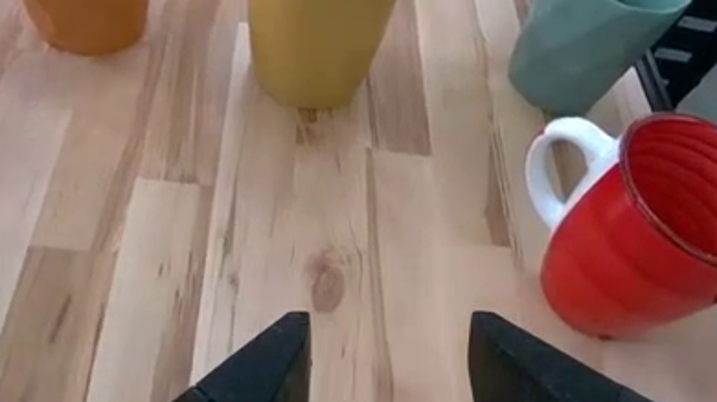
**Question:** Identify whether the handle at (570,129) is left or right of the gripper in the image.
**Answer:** right

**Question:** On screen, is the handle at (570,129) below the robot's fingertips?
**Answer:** no

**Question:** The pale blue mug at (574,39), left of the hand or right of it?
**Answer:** right

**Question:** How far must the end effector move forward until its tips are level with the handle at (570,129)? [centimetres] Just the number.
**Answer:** 20.0

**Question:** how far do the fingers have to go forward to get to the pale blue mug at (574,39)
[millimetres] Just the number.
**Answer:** 304

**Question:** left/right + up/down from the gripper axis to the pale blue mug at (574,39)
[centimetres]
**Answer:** 13.6 to the right; 4.5 up

